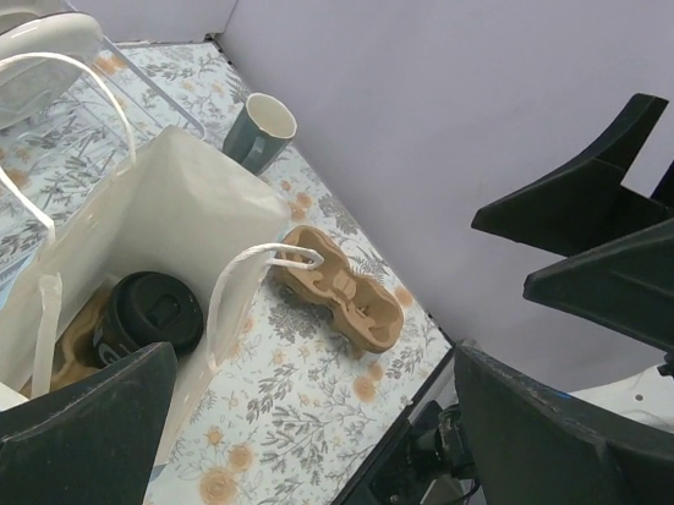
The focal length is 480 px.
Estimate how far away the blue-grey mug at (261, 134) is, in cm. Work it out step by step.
Real size ~ 7.5 cm
Opposite edges: (237, 117), (282, 148)
Size in the image = sqrt((282 - 237)**2 + (148 - 117)**2) = 55 px
Depth = focal length * real size / size in the image = 480 * 7.5 / 55 = 65.5 cm
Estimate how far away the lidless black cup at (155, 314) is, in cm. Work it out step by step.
Real size ~ 8.8 cm
Opposite edges: (99, 321), (200, 310)
Size in the image = sqrt((200 - 99)**2 + (321 - 310)**2) = 102 px
Depth = focal length * real size / size in the image = 480 * 8.8 / 102 = 41.4 cm
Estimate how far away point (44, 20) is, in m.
0.406
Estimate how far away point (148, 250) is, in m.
0.446
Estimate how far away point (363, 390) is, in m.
0.688
